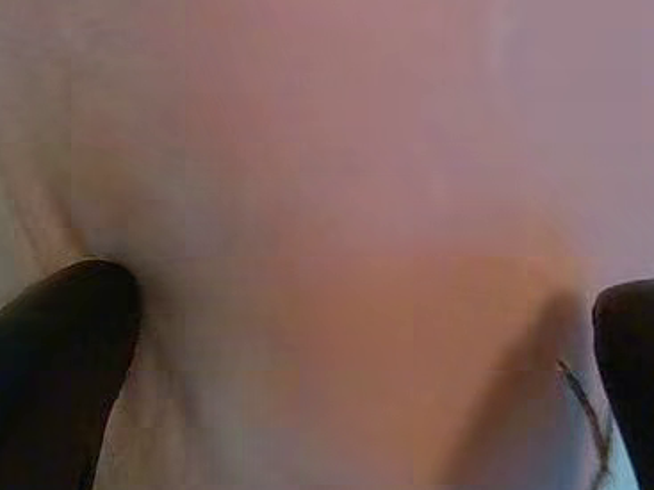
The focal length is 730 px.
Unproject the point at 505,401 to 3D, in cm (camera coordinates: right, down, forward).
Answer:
(2.5, 2.2, 10.4)

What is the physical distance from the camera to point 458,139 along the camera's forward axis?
0.328 ft

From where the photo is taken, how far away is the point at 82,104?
88mm

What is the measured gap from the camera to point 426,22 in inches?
3.83

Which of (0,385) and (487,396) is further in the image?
(487,396)

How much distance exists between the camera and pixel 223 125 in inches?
3.51

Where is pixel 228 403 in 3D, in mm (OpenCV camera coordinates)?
(-13, 21, 95)

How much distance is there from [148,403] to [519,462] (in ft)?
0.17

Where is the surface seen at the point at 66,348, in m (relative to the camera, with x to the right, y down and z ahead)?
(-0.028, 0.011, 0.079)

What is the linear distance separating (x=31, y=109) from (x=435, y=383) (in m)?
0.06

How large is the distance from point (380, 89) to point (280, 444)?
0.158 ft

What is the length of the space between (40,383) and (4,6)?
0.149 ft

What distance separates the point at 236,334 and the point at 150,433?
17 millimetres

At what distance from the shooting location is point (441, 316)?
0.326 feet

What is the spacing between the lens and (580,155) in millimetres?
114

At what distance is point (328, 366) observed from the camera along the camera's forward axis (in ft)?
0.32

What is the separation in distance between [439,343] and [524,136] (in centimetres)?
3.3

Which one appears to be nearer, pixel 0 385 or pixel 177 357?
pixel 0 385

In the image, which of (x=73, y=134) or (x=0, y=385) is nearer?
(x=0, y=385)

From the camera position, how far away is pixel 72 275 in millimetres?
86

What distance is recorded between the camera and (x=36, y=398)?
0.07 m
